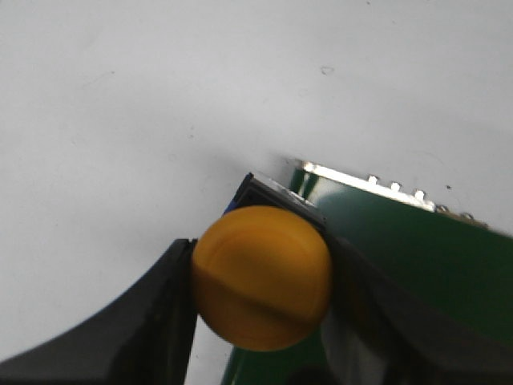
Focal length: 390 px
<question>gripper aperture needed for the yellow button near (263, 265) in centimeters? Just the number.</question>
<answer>4</answer>
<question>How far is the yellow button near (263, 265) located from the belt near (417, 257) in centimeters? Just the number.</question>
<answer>15</answer>
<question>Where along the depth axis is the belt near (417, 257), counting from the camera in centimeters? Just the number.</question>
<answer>22</answer>
